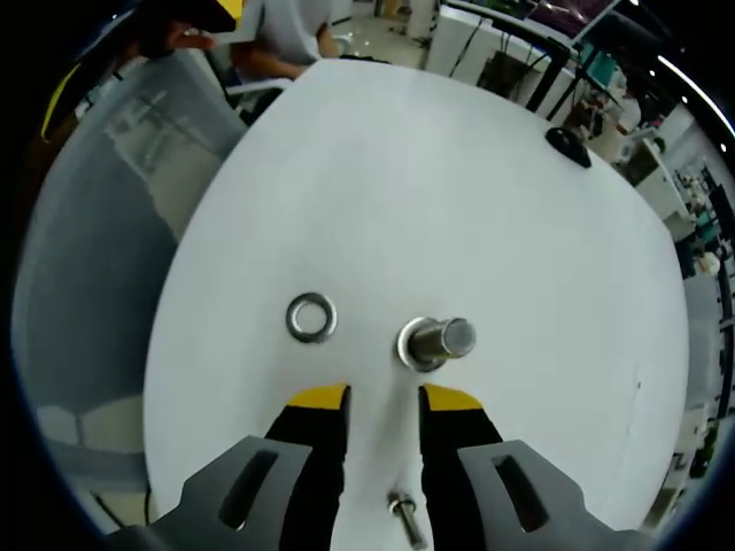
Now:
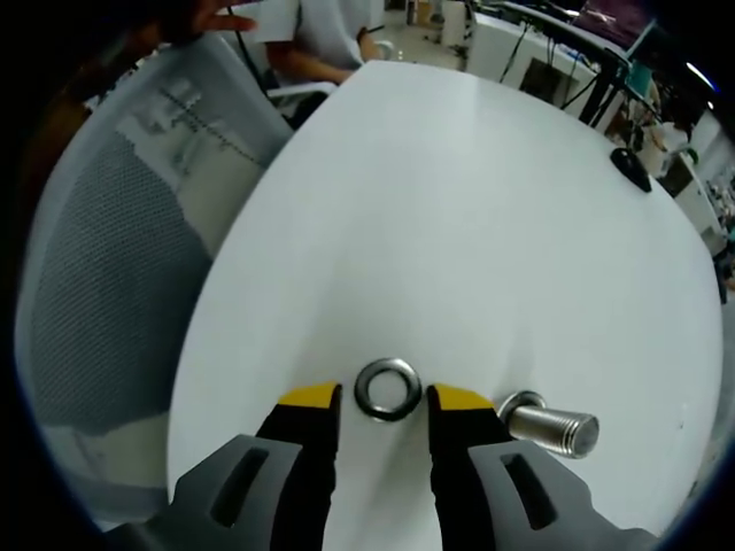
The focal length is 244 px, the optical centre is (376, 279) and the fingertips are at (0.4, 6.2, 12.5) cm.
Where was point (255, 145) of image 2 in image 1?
[214, 139]
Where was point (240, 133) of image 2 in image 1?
[202, 129]
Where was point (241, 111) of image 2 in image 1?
[205, 113]
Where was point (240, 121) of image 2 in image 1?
[202, 118]
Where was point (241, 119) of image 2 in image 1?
[203, 118]
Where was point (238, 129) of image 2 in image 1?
[200, 125]
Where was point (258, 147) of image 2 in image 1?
[217, 141]
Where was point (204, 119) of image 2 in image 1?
[172, 116]
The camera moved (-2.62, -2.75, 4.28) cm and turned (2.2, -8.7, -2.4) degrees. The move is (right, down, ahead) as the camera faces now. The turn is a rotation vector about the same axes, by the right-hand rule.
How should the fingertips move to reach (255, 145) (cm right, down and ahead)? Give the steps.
Same point in image 1: (214, 139)
Lens distortion: too large to triangulate
Estimated depth ≈ 18.3 cm
Right of the camera ≈ -11.3 cm
Down from the camera ≈ -12.6 cm
Offset = (right, down, depth) − fingertips = (-11.3, -12.6, 18.3) − (0.4, 6.2, 12.5) = (-11.7, -18.8, 5.8) cm
Between the fingers? no
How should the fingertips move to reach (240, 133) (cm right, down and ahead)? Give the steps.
Same point in image 1: (202, 129)
Lens distortion: too large to triangulate
Estimated depth ≈ 16.7 cm
Right of the camera ≈ -12.3 cm
Down from the camera ≈ -13.2 cm
Offset = (right, down, depth) − fingertips = (-12.3, -13.2, 16.7) − (0.4, 6.2, 12.5) = (-12.7, -19.4, 4.2) cm
Between the fingers? no
